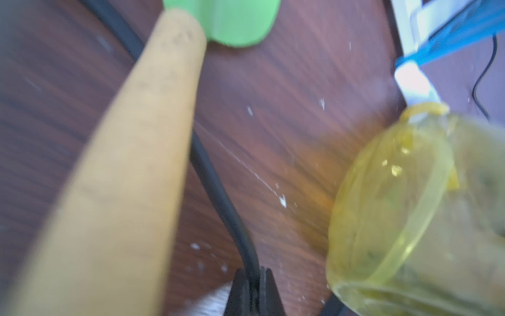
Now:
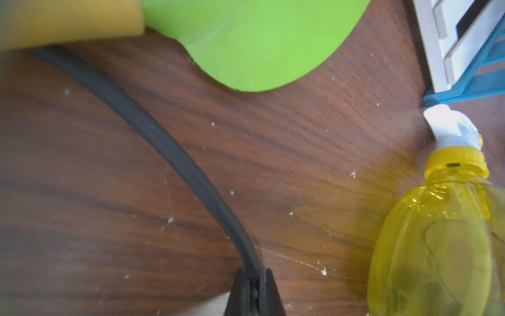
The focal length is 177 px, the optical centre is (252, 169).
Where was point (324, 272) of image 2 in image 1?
[283, 203]
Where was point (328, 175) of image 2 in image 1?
[294, 90]
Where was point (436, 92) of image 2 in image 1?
[406, 57]
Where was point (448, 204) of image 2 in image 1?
moved
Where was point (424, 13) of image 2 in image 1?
out of view
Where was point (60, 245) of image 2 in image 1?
out of view
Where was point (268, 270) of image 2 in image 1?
on the gripper
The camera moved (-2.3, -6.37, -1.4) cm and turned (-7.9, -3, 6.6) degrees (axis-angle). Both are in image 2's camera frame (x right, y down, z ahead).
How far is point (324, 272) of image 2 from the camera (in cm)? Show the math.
Same point in image 1: (283, 203)
Lens distortion: small, but non-square pixels can throw off triangulation
Estimated depth ≈ 12.0 cm
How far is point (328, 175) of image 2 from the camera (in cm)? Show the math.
Same point in image 1: (294, 90)
Lens distortion: small
Without the rotation = (294, 90) rotated by (7.9, 3, -6.6) degrees = (296, 52)
Disparity in y = 52 − 175 = -123 px
Pixels from centre = 52 − 169 = -117 px
Depth = (focal length × move down − pixels from centre × move ahead) ÷ disparity = (177 × (-6.37) − (-117) × (-1.4)) ÷ (-123) = (-1127.49 − 163.8) ÷ (-123) = -1291.29 ÷ (-123) = 10.5 cm
